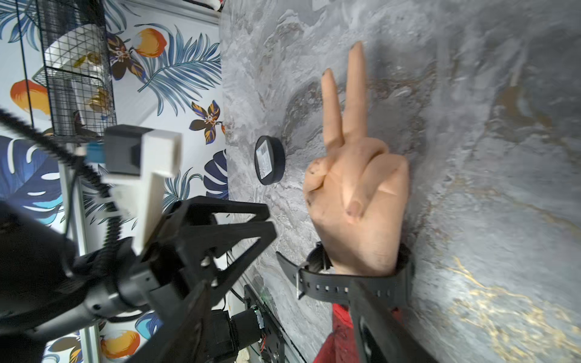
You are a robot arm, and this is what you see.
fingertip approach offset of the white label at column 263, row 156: 27 cm.
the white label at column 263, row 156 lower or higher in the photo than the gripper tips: Higher.
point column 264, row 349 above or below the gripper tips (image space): Below.
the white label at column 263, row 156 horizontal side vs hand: Left.
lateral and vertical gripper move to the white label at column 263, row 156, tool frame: 4 cm left / 4 cm down.
